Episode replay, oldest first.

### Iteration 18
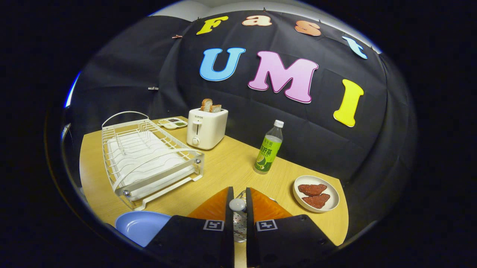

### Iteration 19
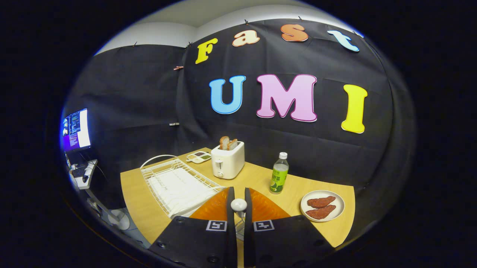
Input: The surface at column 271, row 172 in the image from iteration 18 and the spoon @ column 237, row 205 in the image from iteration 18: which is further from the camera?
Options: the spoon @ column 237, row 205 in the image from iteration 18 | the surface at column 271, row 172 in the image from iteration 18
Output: the surface at column 271, row 172 in the image from iteration 18
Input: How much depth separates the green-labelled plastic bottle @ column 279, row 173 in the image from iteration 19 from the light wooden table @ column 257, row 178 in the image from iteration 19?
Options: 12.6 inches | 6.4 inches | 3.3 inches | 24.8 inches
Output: 6.4 inches
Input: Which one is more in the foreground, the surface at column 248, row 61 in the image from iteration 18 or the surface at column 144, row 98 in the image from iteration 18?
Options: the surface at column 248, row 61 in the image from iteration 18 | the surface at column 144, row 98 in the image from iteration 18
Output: the surface at column 248, row 61 in the image from iteration 18
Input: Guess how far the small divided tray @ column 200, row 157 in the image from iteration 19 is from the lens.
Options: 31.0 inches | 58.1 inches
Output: 31.0 inches
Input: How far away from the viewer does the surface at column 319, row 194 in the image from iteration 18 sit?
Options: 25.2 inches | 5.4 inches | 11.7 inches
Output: 11.7 inches
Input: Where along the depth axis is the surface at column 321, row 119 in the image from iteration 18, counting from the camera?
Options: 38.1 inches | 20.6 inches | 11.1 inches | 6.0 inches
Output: 20.6 inches
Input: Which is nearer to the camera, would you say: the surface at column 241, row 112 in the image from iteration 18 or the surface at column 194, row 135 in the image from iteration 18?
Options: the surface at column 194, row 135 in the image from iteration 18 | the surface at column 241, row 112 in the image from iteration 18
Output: the surface at column 194, row 135 in the image from iteration 18
